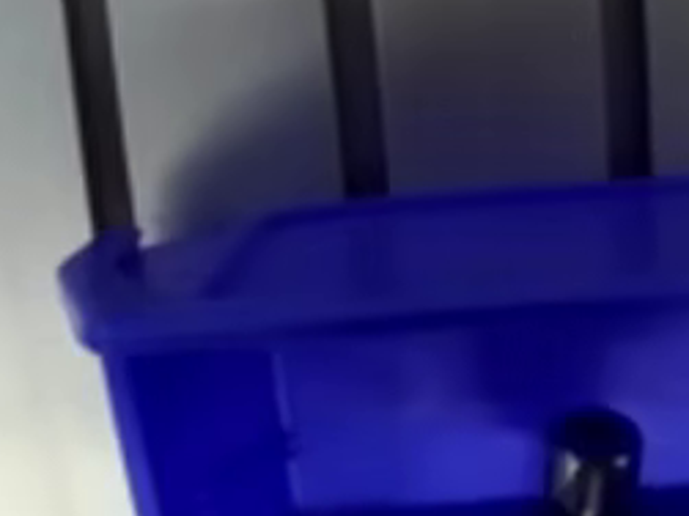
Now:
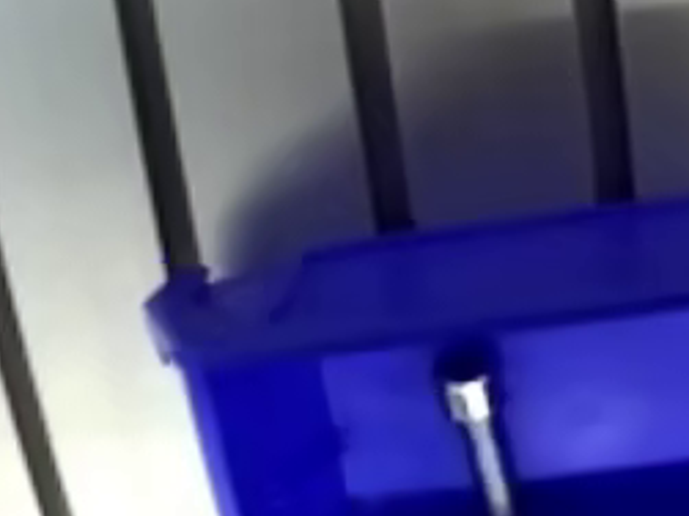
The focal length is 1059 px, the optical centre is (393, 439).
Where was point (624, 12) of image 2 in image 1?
out of view
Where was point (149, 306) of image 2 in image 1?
[66, 273]
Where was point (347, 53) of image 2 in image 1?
out of view
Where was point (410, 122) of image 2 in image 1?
[392, 72]
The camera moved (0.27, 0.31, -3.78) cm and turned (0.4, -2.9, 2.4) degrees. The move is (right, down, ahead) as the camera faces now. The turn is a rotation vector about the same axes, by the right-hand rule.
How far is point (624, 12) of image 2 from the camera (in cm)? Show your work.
Same point in image 1: out of view, so can't triangulate
Estimated depth ~ 21.0 cm
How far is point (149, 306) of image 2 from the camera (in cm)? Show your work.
Same point in image 1: (66, 273)
Lens distortion: too large to triangulate
Estimated depth ~ 19.6 cm
